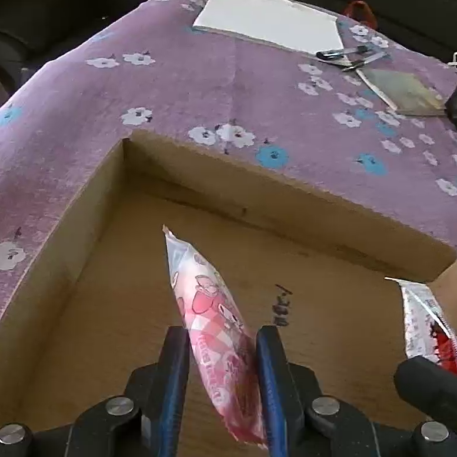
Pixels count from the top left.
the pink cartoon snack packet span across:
2 cm
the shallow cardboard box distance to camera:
18 cm
